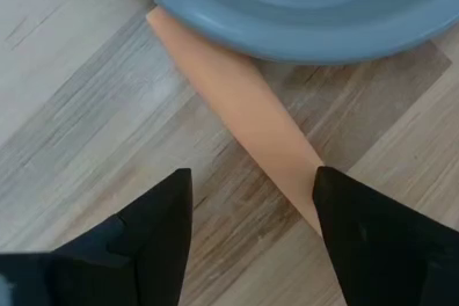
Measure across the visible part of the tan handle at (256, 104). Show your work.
True span ≈ 1.9 cm
Edge pixels: (228, 129), (273, 91)
Span in pixels = √((273 - 228)² + (129 - 91)²) = 59 px
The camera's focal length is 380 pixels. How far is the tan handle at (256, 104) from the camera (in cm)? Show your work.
Depth = focal length · true span / span in pixels = 380 · 1.9 / 59 = 12.2 cm
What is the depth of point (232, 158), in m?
0.12
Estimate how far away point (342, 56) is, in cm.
10.6
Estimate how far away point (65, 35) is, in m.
0.13
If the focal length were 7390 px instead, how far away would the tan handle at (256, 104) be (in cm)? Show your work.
Depth = focal length · true span / span in pixels = 7390 · 1.9 / 59 = 238.0 cm
